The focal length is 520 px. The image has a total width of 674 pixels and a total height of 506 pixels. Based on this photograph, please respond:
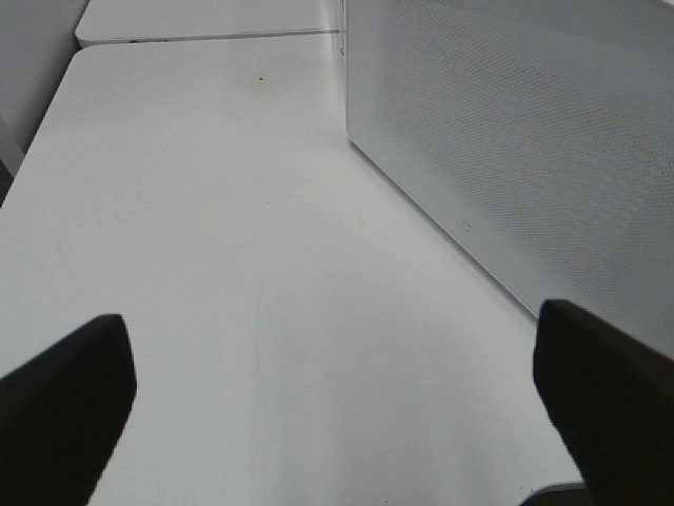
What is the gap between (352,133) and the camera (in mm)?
542

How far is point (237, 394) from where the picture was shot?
38.1 cm

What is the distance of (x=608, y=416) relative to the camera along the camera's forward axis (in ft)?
0.313

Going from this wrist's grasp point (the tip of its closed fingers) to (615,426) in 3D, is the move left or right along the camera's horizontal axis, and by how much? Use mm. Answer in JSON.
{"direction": "right", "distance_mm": 50}

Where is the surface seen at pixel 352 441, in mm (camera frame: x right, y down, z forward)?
(12, 144, 357)

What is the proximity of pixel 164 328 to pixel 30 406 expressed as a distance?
35.0 centimetres

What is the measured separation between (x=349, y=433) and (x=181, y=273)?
0.654 ft

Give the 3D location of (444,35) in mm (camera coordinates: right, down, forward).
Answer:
(75, -134, 359)

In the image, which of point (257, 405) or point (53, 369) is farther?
point (257, 405)

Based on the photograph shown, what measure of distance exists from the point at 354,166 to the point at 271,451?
291 mm

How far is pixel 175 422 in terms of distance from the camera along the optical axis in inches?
14.52

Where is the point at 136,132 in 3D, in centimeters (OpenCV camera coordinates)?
(-22.2, -10.9, 58.5)

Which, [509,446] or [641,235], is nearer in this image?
[641,235]

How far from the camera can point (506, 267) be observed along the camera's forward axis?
41.1 cm

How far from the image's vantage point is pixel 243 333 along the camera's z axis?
1.356 feet

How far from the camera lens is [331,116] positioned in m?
0.593

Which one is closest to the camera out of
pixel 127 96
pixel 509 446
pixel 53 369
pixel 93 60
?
pixel 53 369

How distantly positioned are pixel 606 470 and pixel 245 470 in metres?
0.295

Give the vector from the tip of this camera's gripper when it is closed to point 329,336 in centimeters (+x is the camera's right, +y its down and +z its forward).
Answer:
(-0.5, 5.2, 28.8)

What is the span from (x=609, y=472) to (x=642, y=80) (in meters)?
0.218

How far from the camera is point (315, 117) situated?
0.593 meters

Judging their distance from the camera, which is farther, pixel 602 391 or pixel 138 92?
pixel 138 92

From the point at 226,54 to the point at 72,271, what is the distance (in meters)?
0.362

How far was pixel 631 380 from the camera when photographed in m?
0.088

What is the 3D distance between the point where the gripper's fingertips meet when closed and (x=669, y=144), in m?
0.222

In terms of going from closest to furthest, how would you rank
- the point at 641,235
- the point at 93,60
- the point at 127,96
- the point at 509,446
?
the point at 641,235 < the point at 509,446 < the point at 127,96 < the point at 93,60

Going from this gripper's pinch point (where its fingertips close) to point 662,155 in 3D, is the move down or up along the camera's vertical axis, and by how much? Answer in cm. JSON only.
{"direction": "up", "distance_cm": 6.8}
